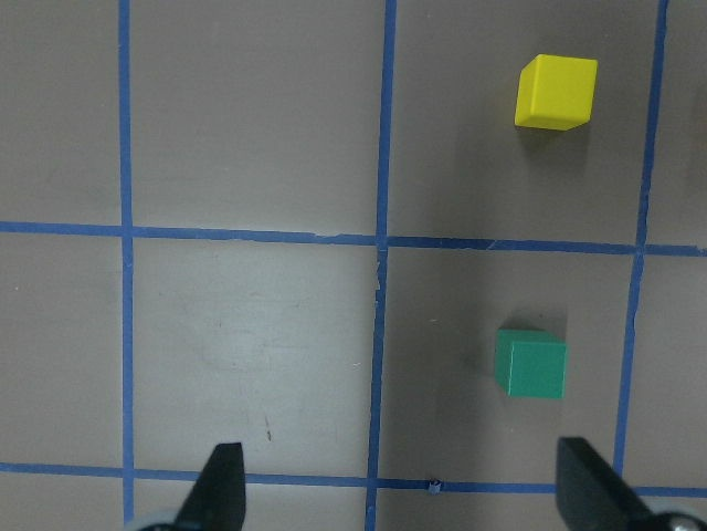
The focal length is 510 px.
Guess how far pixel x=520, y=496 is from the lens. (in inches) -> It's about 20.0 inches away.
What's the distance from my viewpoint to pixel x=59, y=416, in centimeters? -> The camera is 50.0 centimeters from pixel x=59, y=416.
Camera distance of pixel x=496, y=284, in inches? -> 19.1 inches, roughly.
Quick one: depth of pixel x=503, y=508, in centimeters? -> Pixel x=503, y=508 sits about 50.8 centimeters away.
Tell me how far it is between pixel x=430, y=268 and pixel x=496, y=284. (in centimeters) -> Roughly 6.5 centimeters.
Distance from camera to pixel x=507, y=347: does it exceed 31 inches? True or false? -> false
